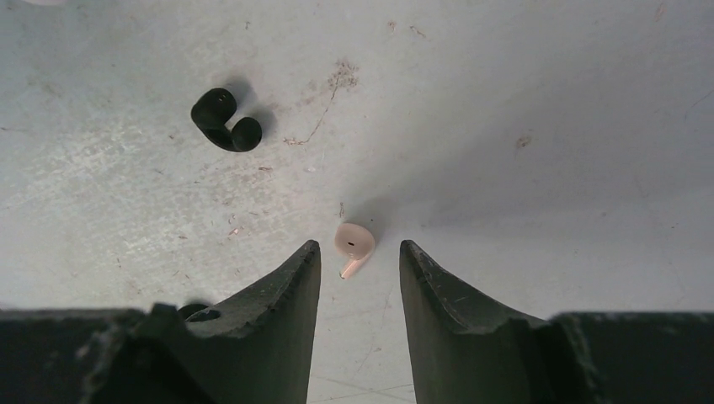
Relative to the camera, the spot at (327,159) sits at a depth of 14.9 cm.
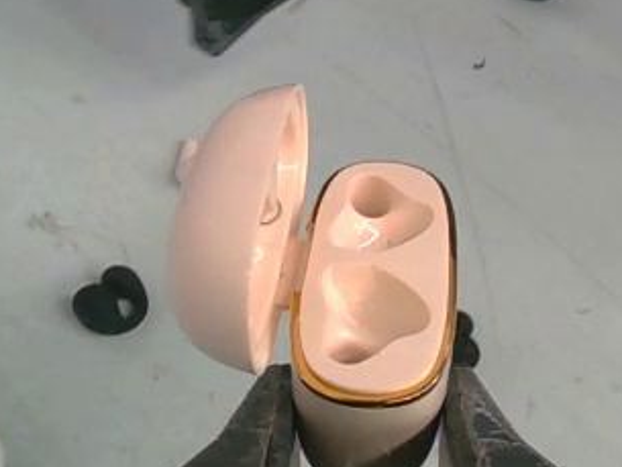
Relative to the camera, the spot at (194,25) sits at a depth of 33.7 cm.
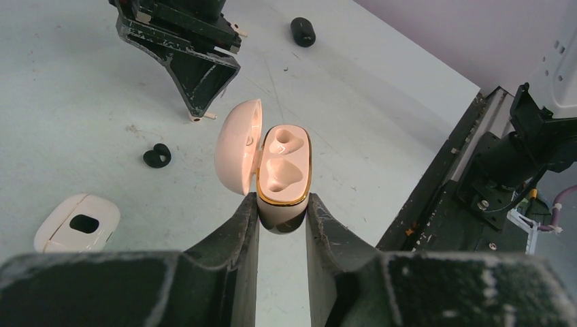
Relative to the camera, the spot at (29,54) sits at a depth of 32.3 cm.
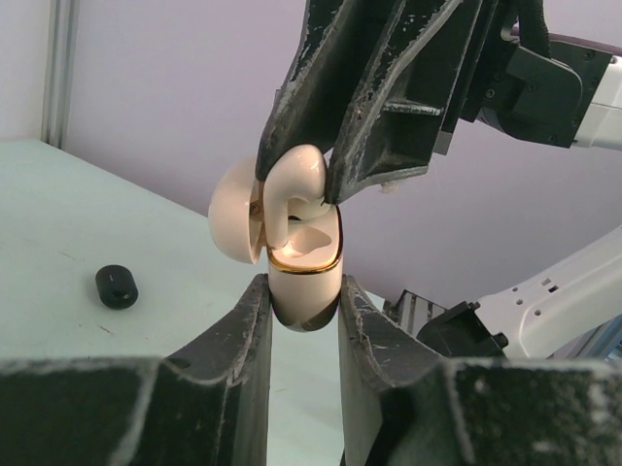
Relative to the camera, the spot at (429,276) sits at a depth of 70.4 cm.
